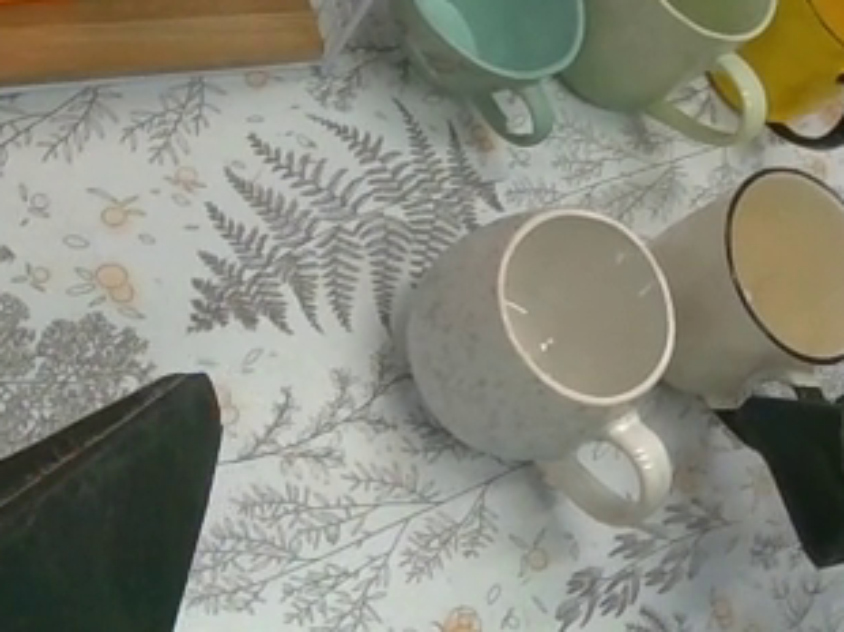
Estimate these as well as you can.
If the handle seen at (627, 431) gets towed away from the middle of the image, which side goes last, right or left? Return JSON.

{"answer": "left"}

Scanning the photo from top to bottom, which of the mug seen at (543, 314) or the handle would you reach last? Return JSON.

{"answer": "the handle"}

Viewing this photo on a small screen that starts at the top and scrolls down, which of the handle or the mug comes into view last? Return JSON.

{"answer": "the handle"}

